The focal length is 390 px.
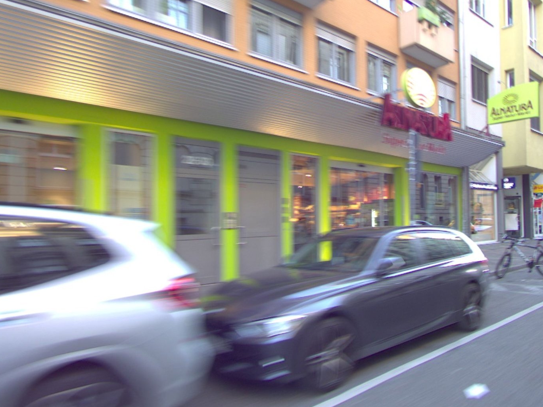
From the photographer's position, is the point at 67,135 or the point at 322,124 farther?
the point at 322,124

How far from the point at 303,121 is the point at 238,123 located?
1.48 metres

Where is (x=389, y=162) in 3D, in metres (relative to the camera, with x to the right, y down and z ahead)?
(3.72, -1.25, 12.26)

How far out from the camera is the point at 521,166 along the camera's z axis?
18.0 meters

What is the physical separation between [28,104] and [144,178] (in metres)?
2.31

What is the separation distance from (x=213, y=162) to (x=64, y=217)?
6600mm

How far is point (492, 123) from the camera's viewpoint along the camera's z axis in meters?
16.9

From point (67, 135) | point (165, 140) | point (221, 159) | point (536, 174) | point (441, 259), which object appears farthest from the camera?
point (536, 174)

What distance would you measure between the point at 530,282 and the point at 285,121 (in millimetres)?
6528

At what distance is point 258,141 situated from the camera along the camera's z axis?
909 cm

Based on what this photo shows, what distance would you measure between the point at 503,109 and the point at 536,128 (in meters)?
5.91

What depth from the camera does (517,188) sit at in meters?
20.4

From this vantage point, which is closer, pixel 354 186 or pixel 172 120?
pixel 172 120

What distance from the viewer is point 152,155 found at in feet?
24.9

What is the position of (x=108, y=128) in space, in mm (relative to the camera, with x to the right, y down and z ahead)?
(-2887, -1285, 7123)

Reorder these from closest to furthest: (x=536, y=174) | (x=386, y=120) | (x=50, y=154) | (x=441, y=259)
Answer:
(x=441, y=259) → (x=386, y=120) → (x=50, y=154) → (x=536, y=174)

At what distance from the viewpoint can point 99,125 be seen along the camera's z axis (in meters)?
7.01

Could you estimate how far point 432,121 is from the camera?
10.6m

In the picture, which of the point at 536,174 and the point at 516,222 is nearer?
the point at 516,222

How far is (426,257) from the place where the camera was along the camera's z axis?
4.79m

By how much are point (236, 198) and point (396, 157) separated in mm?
6211

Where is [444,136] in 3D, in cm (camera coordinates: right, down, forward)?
(491, -182, 1100)

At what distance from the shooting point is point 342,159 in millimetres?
11268
